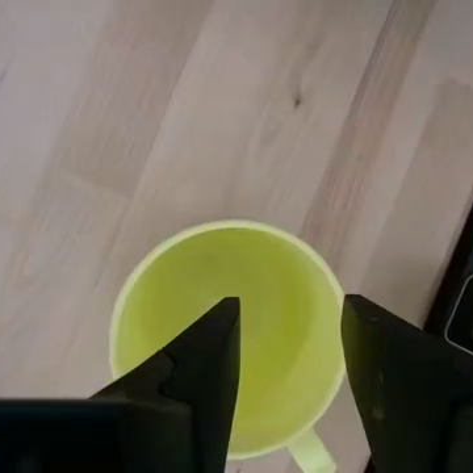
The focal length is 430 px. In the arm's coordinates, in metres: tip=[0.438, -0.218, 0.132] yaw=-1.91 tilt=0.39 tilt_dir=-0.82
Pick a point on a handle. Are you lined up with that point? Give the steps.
Handle: at (305, 452)
Where the gripper would land: (217, 275)
Error right in the picture ≈ 0.025 m
Error up in the picture ≈ -0.065 m
Picture right, in the arm's axes = (cos(yaw), sin(yaw)) = (cos(-1.91), sin(-1.91)) = (-0.333, -0.943)
Picture up, in the arm's axes = (-sin(yaw), cos(yaw)) = (0.943, -0.333)
Move = error right × picture right + error up × picture up = 0.025 × (-0.333, -0.943) + (-0.065) × (0.943, -0.333) = (-0.070, -0.002) m
Target = tip + move = (0.438, -0.218) + (-0.070, -0.002) = (0.368, -0.220) m
Distance to move = √((-0.070)² + (-0.002)²) = 0.070 m
Lined up (within 0.02 m)? 0.070 ≥ 0.02, so no
